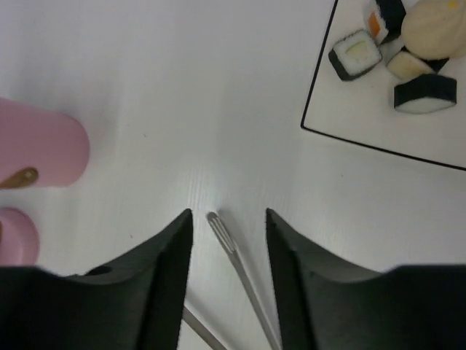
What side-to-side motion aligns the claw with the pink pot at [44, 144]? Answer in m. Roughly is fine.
0.22 m to the left
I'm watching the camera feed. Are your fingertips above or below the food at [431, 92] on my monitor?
below
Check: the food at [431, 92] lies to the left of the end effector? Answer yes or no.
no
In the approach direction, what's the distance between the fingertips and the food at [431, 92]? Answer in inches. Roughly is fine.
6 in
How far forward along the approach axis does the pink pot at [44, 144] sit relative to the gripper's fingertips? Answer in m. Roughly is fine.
0.16 m
